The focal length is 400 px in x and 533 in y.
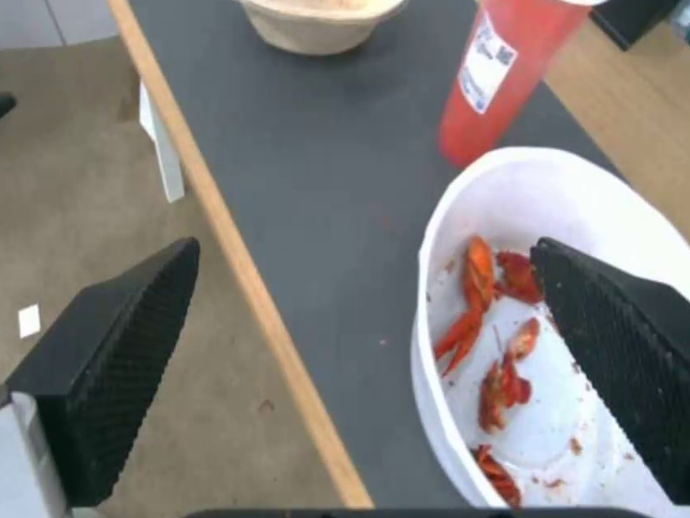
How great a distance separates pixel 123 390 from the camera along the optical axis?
0.081m

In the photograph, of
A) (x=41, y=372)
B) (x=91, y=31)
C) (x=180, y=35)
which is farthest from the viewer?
(x=91, y=31)

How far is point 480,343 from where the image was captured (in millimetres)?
353

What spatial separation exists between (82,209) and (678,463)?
1.440m

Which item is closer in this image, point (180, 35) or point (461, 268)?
point (461, 268)

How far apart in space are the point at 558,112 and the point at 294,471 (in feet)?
2.899

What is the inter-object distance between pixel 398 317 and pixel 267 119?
20.2cm

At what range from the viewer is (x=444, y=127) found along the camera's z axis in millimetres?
415

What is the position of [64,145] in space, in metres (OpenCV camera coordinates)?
(-0.927, -0.280, 1.263)

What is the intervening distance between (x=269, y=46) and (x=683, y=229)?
488 millimetres

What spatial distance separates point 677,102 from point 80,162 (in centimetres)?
149.1

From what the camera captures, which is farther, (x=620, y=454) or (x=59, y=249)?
(x=59, y=249)

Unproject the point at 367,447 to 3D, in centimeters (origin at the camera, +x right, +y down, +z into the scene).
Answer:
(1.7, 11.1, 31.4)

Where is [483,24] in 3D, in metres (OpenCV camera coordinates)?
(0.112, -0.143, 0.321)

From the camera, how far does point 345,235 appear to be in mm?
375

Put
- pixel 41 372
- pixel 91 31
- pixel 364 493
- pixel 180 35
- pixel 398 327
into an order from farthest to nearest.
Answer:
pixel 91 31, pixel 180 35, pixel 398 327, pixel 364 493, pixel 41 372

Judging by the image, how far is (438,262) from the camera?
343 mm

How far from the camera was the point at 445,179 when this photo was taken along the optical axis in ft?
1.372

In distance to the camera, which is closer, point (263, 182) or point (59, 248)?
point (263, 182)

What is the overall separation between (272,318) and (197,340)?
876mm

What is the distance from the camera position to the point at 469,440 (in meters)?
0.326

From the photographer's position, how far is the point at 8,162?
1211 millimetres

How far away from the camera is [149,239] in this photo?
3.953ft
